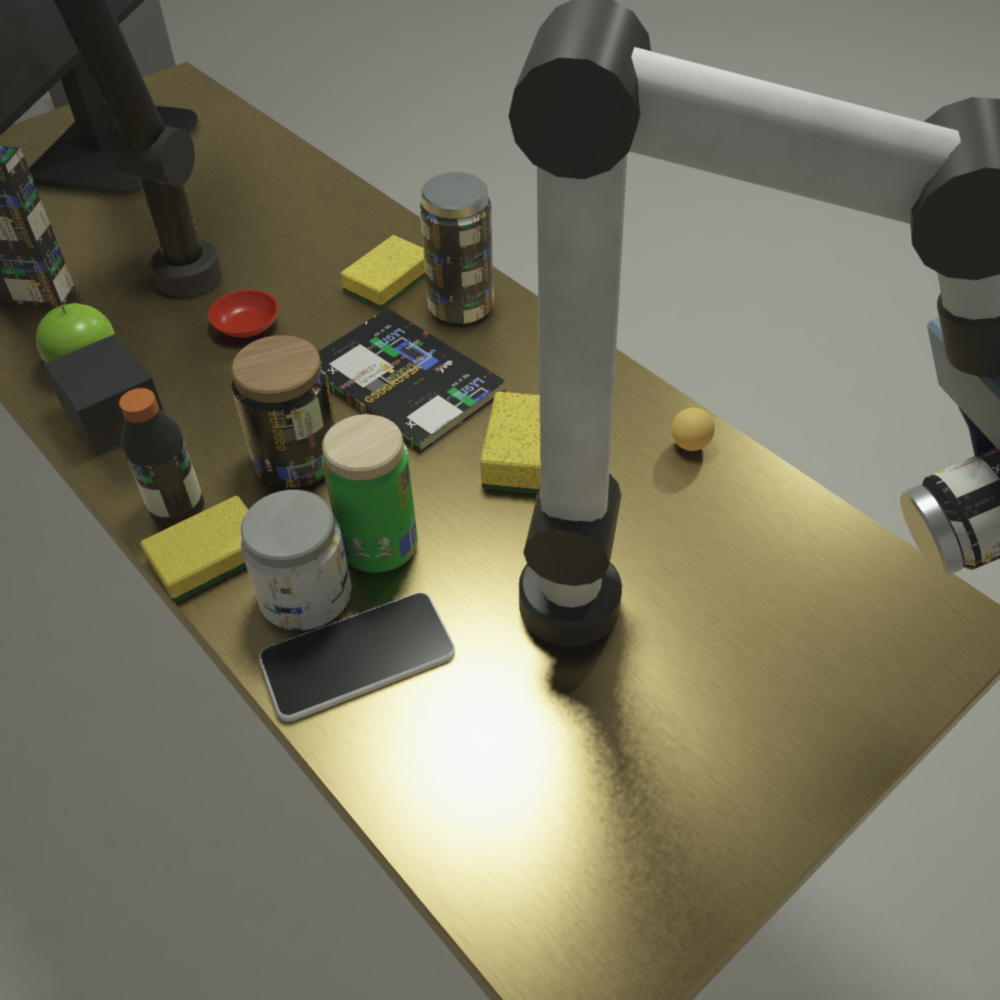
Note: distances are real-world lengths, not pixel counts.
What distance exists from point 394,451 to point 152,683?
1.294 metres

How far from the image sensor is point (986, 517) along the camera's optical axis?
0.694m

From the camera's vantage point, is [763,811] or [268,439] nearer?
[763,811]

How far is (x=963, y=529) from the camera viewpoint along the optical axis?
697 millimetres

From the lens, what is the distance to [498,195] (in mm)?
3060

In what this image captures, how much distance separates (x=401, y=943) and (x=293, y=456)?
38.60 inches

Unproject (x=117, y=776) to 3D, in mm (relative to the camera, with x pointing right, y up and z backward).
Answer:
(-672, -486, -1840)

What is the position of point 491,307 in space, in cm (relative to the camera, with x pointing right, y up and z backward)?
(-1.0, 22.1, -120.3)

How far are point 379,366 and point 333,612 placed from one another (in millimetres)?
325

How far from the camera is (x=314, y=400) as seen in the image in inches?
37.89

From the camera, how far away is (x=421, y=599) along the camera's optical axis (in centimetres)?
92.7

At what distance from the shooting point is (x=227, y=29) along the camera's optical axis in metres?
3.834

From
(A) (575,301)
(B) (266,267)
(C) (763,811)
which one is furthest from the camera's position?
(B) (266,267)

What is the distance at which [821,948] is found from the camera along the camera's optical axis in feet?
5.322

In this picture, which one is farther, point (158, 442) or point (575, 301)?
point (158, 442)

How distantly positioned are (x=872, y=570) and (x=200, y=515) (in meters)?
0.619

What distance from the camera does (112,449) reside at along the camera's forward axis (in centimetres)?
107.2
